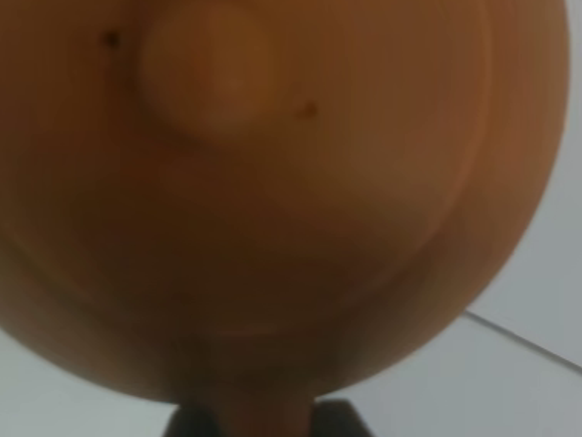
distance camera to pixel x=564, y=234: 0.454 m.
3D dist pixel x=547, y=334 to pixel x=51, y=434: 0.243 m.
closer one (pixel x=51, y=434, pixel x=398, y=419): Pixel x=51, y=434.
